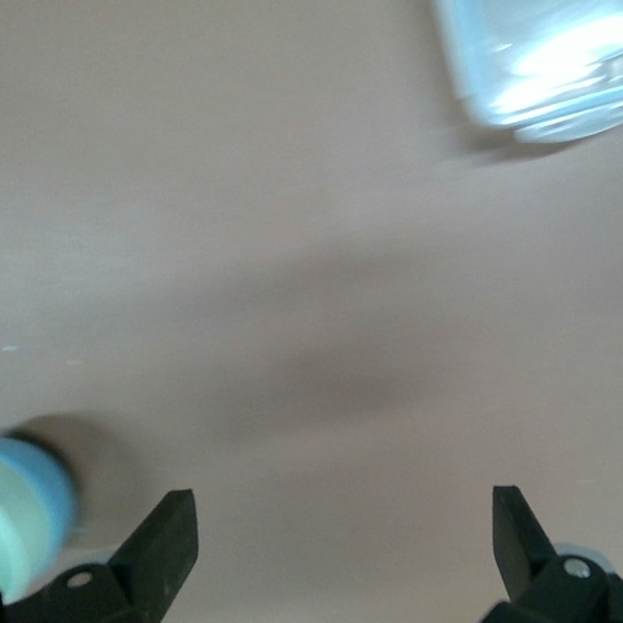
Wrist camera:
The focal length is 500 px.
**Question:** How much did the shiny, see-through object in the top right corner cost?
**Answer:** Can't tell from the photo.

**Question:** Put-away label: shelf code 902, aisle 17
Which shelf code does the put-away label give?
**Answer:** The label gives shelf code 902.

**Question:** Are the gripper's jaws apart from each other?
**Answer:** Yes, they are apart.

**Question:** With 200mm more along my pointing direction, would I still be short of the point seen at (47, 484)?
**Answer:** Yes

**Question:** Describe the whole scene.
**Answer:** A plain, pale greyish-beige surface fills most of the view, with soft shadows across it. A shiny, see-through object is cut off at the top right, and a rounded blue and mint-green object is cut off at the lower left. Two black gripper jaws reach in from the bottom corners.

